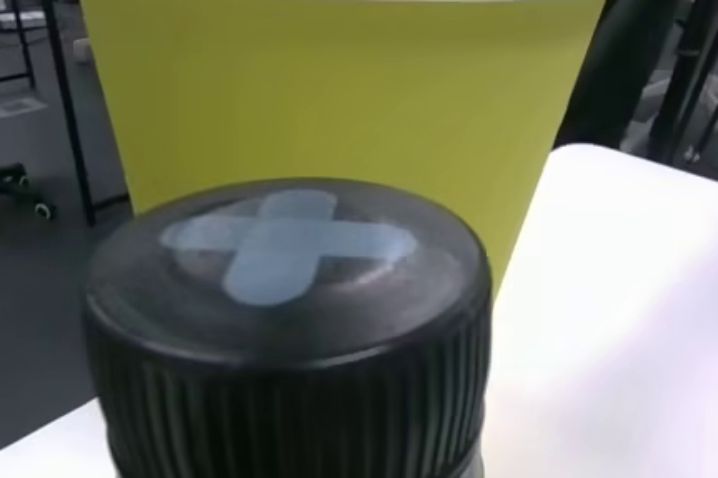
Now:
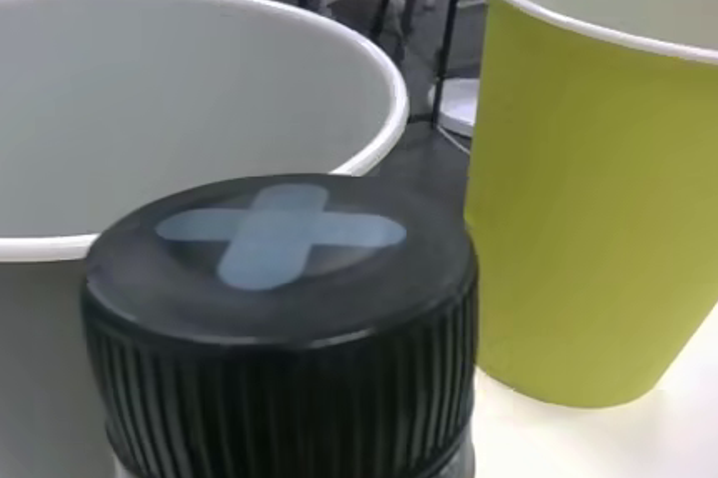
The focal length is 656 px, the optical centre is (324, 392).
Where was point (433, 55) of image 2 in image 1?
hidden
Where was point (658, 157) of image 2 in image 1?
[327, 151]
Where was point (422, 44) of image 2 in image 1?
hidden
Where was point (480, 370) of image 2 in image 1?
hidden
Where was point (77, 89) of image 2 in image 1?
out of view
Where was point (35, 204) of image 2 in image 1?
out of view
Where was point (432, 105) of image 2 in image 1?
hidden
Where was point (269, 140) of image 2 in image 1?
out of view
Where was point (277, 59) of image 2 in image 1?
out of view
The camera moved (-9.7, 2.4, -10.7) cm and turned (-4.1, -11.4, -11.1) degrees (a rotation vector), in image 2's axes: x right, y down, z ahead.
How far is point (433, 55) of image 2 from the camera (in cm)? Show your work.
Match in image 1: hidden, so can't triangulate
Depth by eye: about 268.8 cm
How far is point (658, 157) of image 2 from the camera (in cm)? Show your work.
Match in image 1: (327, 151)
Lens distortion: small
Corrected for the turn = (327, 151) rotated by (4.1, 11.4, 11.1) degrees = (515, 107)
Disparity in x = 515 - 658 = -143 px
Pixels from centre = 515 - 324 = 191 px
Depth = (focal length * move right - pixels from centre * move ahead) / disparity = (656 * (-9.7) - 191 * (-10.7)) / (-143) = (-6363.2 - (-2043.7)) / (-143) = -4319.5 / (-143) = 30.2 cm
